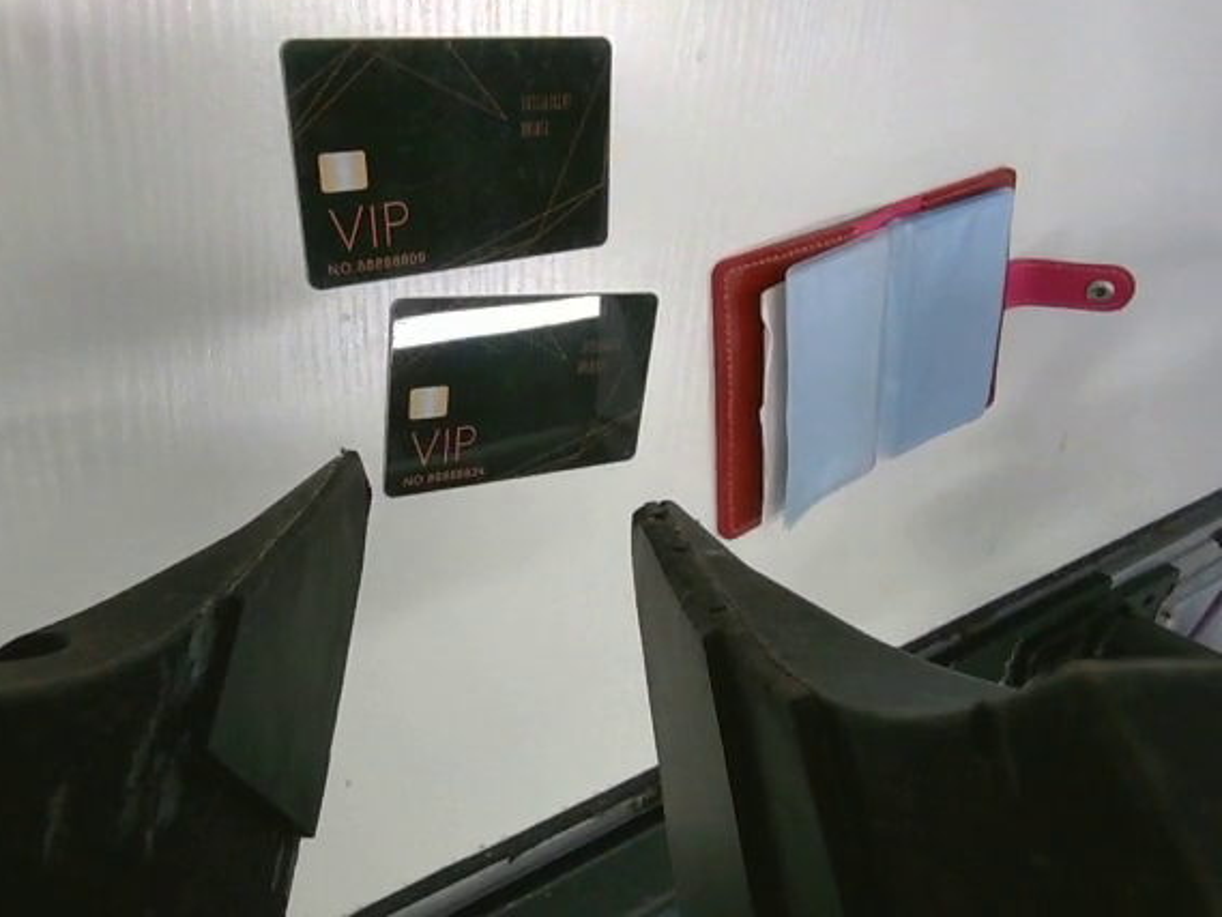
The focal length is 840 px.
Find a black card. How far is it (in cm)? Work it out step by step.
Location: (447, 162)
Edges: (446, 40), (448, 270)
Apparent span = sqrt((448 - 446)**2 + (270 - 40)**2) = 230 px
True span ~ 5.3 cm
Distance from the camera = focal length * true span / apparent span = 840 * 5.3 / 230 = 19.4 cm
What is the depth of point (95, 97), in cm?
15.9
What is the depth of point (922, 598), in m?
0.41
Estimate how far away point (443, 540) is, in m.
0.24
